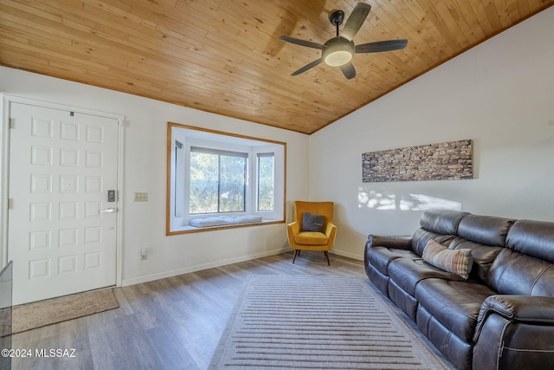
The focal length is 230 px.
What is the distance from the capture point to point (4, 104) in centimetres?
233

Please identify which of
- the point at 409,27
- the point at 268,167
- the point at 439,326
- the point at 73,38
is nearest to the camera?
the point at 439,326

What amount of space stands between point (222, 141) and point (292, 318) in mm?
3478

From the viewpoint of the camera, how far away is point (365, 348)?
181cm

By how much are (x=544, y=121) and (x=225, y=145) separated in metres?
4.61

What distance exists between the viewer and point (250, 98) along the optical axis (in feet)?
11.5

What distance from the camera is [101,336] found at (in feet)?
6.38

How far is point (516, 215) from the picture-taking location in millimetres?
2639

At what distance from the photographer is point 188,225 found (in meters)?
4.04

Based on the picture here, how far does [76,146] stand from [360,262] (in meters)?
4.40

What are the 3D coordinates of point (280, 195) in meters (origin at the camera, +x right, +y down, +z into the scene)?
(0.08, 0.22, 4.77)

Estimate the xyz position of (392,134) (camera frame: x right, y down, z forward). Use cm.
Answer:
(191, -83, 379)

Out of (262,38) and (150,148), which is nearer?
(262,38)

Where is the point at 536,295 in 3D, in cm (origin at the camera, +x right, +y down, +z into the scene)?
(186, 79, 164)

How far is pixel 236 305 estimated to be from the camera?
247cm

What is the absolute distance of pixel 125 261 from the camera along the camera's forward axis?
2959 mm

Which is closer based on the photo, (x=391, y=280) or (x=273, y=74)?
(x=391, y=280)

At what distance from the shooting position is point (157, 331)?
2.03 m

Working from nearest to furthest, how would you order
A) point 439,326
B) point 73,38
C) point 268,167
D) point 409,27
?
point 439,326, point 73,38, point 409,27, point 268,167

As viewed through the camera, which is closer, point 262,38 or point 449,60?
point 262,38

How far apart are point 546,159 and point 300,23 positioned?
3.01 metres

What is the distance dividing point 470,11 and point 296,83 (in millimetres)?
2049

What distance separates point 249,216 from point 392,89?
3.37 m
